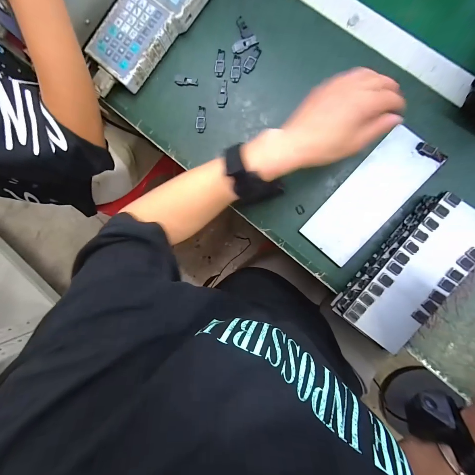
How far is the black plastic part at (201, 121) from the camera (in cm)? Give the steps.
Edges: (201, 106), (200, 133)
Real size ≈ 4.4 cm
Apparent size = sqrt((201 - 200)^2 + (133 - 106)^2) = 27 px
Focal length ≈ 230 px
Depth = focal length * real size / apparent size = 230 * 4.4 / 27 = 37.5 cm
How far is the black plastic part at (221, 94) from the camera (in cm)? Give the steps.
Edges: (223, 80), (223, 108)
Real size ≈ 4.3 cm
Apparent size = 108 - 80 = 28 px
Depth = focal length * real size / apparent size = 230 * 4.3 / 28 = 35.3 cm
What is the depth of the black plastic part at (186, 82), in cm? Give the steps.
Edges: (174, 81), (198, 82)
Real size ≈ 3.8 cm
Apparent size = sqrt((198 - 174)^2 + (82 - 81)^2) = 24 px
Depth = focal length * real size / apparent size = 230 * 3.8 / 24 = 36.4 cm
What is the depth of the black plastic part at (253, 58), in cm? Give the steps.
Edges: (257, 46), (245, 73)
Real size ≈ 4.6 cm
Apparent size = sqrt((257 - 245)^2 + (73 - 46)^2) = 30 px
Depth = focal length * real size / apparent size = 230 * 4.6 / 30 = 35.3 cm
